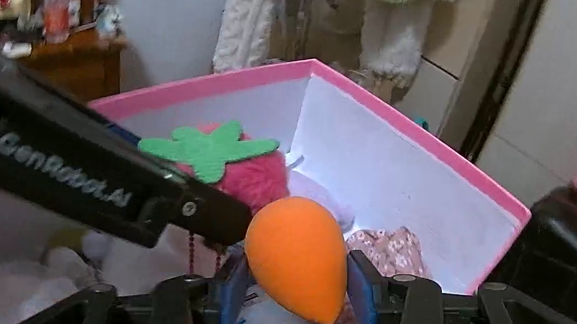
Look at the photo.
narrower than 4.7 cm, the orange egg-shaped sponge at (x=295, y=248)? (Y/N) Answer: Y
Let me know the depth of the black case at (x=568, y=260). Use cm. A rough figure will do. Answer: 63
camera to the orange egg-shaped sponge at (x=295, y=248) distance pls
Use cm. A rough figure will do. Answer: 13
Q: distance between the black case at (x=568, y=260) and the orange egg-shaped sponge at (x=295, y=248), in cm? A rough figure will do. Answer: 73
